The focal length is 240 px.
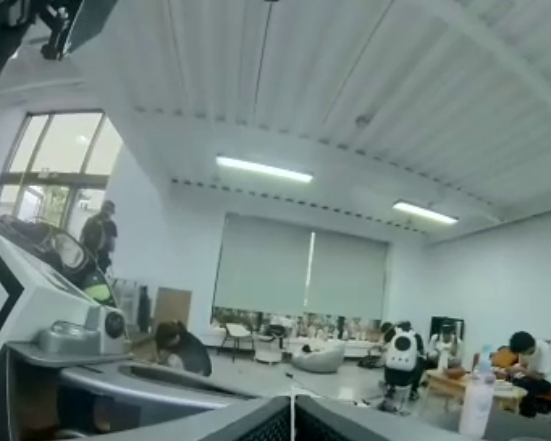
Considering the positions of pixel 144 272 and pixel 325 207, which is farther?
pixel 325 207

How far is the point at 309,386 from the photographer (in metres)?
2.446

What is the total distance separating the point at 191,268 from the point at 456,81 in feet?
14.079

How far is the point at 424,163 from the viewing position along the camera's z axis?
9.269 ft

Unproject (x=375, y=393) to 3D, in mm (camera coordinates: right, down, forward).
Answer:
(1208, 2026, 2290)

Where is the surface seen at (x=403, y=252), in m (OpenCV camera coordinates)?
(2.668, 0.594, 4.705)

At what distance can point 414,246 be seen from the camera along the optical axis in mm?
4785

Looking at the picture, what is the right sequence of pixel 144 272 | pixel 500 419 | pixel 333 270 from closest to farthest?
pixel 500 419, pixel 144 272, pixel 333 270

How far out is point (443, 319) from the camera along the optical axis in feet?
12.354

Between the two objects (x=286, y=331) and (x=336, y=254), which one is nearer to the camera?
(x=286, y=331)

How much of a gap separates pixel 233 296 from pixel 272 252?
1.072m

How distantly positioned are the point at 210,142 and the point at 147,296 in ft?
8.598

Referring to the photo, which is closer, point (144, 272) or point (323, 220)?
point (144, 272)

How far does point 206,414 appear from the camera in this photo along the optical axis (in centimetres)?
7.1

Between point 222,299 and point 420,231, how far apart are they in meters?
4.389

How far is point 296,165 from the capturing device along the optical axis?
326.4 centimetres

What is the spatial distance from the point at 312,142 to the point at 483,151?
6.532 feet

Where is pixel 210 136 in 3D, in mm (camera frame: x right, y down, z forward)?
(-804, -1067, 3081)

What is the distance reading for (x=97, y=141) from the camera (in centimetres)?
400.0

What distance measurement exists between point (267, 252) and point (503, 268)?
4127 mm

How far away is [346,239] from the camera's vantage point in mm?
4766

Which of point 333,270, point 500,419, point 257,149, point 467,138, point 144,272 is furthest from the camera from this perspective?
point 333,270

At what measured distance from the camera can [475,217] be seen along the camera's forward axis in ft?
11.802
